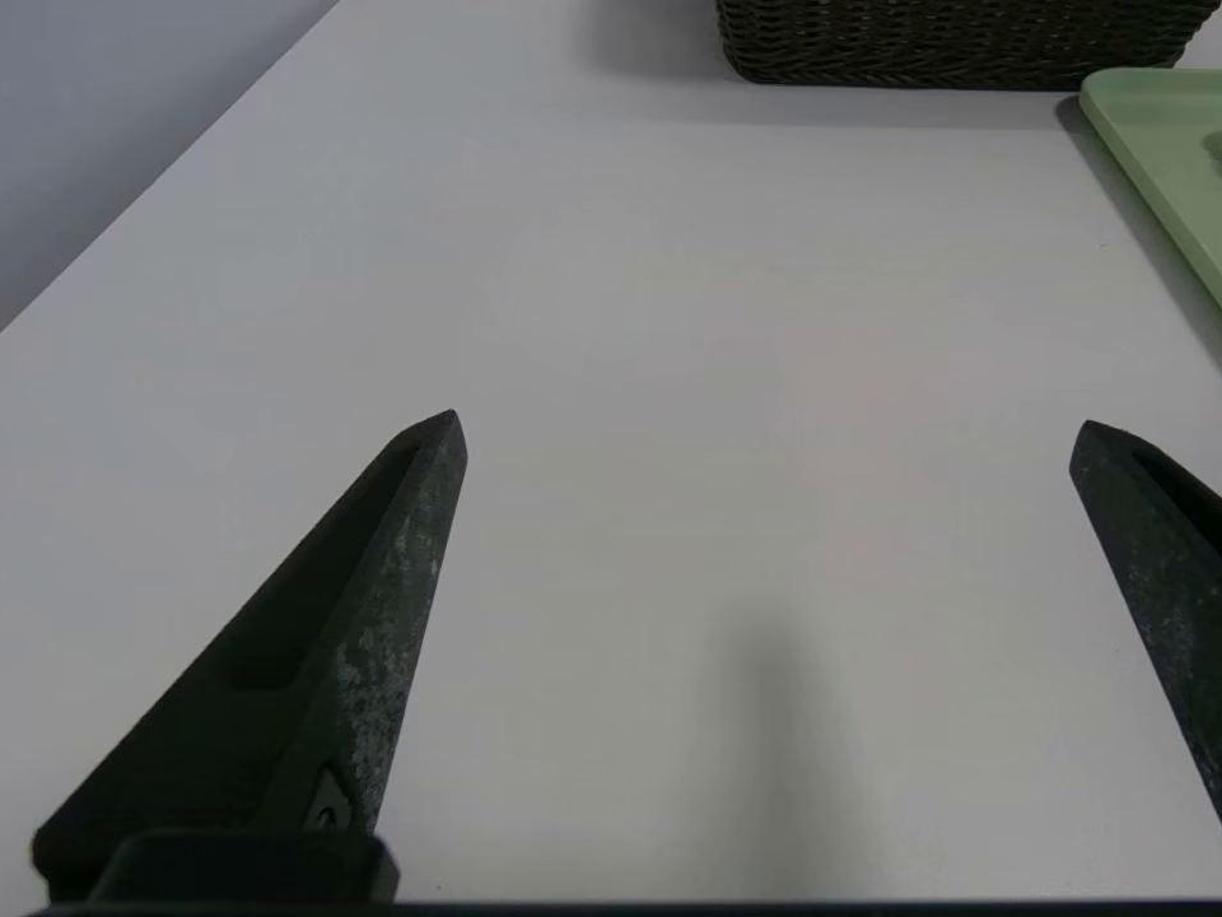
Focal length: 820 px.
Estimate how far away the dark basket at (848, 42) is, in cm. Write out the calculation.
True size ≈ 23.1 cm
Edge pixels: (724, 45), (1185, 45)
Size in pixels = 1185 - 724 = 461 px
Depth = focal length · true size / size in pixels = 820 · 23.1 / 461 = 41.1 cm
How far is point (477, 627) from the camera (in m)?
0.197
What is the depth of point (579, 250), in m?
0.313
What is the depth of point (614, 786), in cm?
17.0
